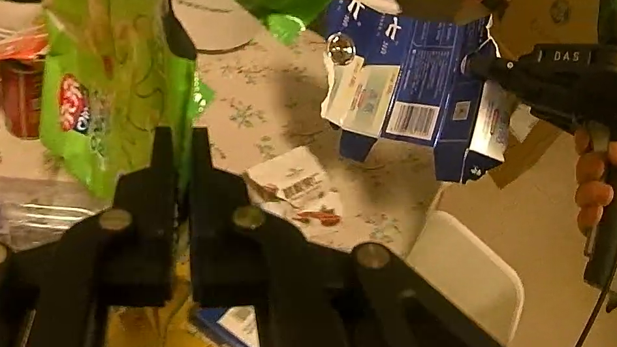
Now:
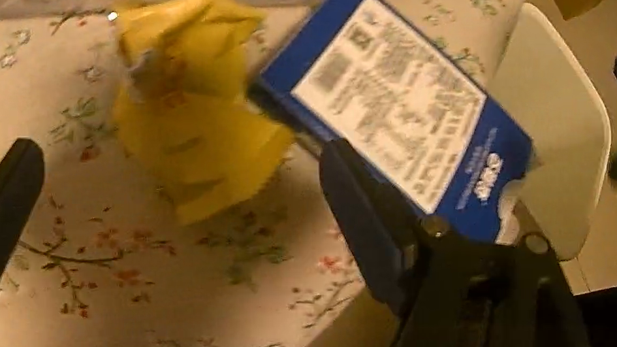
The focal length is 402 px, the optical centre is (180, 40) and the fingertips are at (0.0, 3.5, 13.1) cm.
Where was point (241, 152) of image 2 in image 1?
out of view
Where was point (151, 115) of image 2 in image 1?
[130, 336]
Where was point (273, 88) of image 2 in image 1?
[205, 320]
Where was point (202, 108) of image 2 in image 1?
[159, 335]
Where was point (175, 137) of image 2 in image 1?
out of view
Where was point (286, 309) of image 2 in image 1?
out of view
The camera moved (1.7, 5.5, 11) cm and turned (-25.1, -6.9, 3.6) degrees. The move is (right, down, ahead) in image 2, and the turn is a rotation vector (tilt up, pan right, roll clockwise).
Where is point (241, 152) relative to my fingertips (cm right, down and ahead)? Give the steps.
In image 1: out of view, so can't triangulate
Estimated depth ≈ 14.8 cm
Right of the camera ≈ 2.3 cm
Down from the camera ≈ 4.3 cm
From the fingertips = (right, down, depth) - fingertips = (2.3, 4.3, 14.8) - (0.0, 3.5, 13.1) = (2.3, 0.8, 1.7) cm
Would the fingertips close on that exact spot? maybe
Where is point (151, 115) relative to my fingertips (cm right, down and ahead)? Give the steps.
In image 1: (130, 336)
Lens distortion: too large to triangulate
Estimated depth ≈ 15.1 cm
Right of the camera = (x - centre x) · depth / focal length = (151 - 180) · 15.1 / 402 = -1.1 cm
Down from the camera = (y - centre y) · depth / focal length = (115 - 40) · 15.1 / 402 = 2.8 cm
From the fingertips = (right, down, depth) - fingertips = (-1.1, 2.8, 15.1) - (0.0, 3.5, 13.1) = (-1.1, -0.7, 2.0) cm
Would the fingertips close on that exact spot? no
